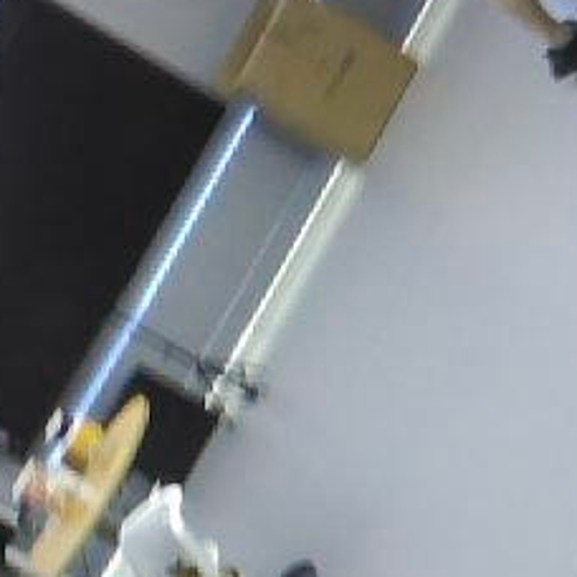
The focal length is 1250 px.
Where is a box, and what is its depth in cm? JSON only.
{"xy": [325, 77], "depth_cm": 591.1}
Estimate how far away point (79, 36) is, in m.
6.012
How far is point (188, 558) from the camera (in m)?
2.824
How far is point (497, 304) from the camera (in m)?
4.053
